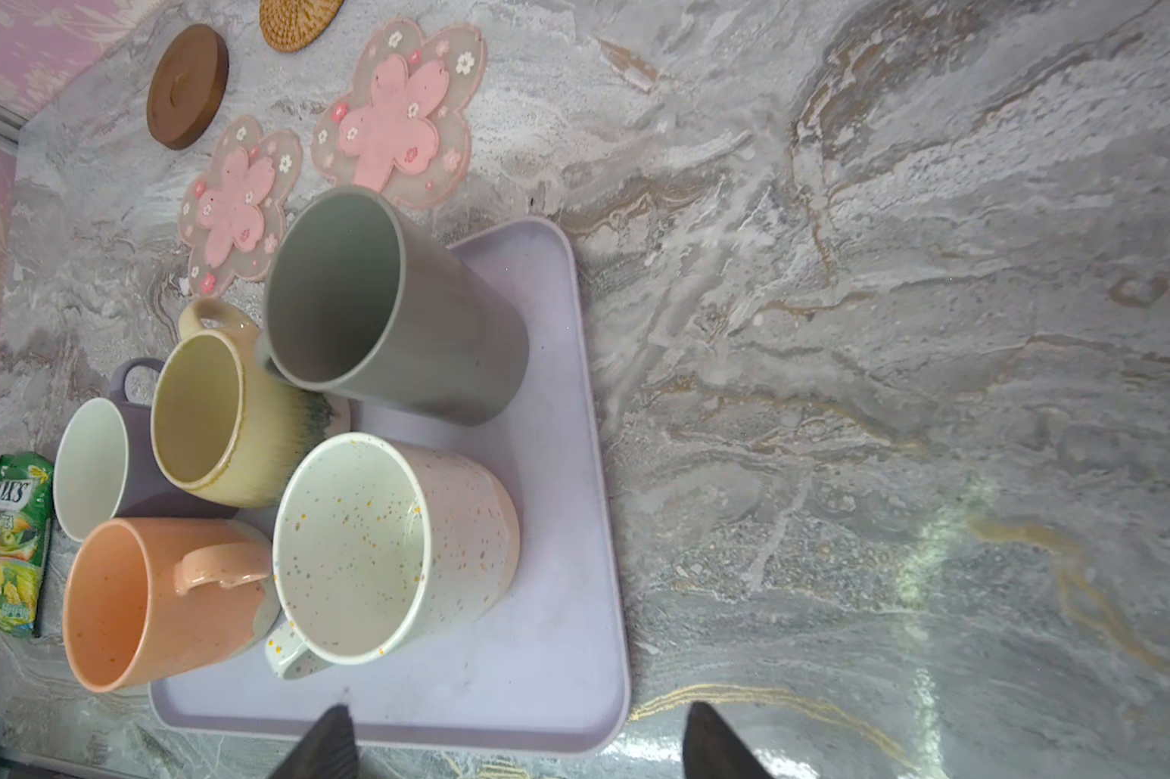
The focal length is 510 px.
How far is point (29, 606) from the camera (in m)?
0.499
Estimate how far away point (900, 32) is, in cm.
23.0
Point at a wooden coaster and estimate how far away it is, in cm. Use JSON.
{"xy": [189, 83], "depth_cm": 48.5}
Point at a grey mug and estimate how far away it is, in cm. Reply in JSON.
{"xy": [416, 348], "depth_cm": 21.0}
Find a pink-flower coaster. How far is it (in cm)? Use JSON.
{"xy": [391, 134], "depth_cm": 36.5}
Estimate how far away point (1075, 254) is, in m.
0.195
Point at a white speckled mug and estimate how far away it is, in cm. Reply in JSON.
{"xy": [396, 534], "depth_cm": 30.3}
